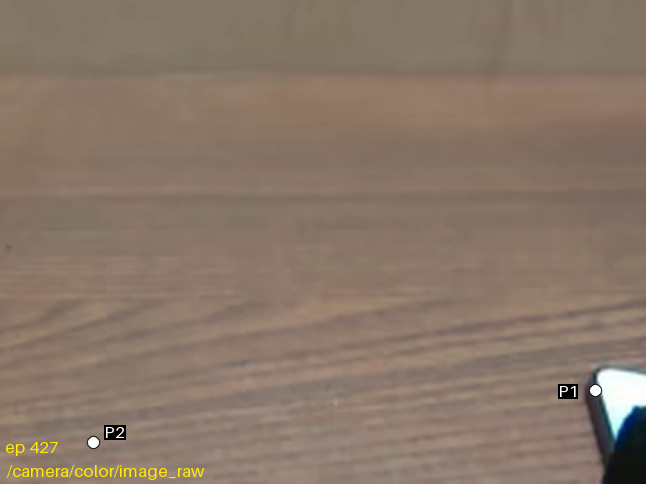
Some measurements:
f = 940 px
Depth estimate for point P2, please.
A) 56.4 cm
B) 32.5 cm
B
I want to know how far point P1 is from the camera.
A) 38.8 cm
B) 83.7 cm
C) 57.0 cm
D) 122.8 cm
A
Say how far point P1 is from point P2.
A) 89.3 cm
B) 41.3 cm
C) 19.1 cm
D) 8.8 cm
C
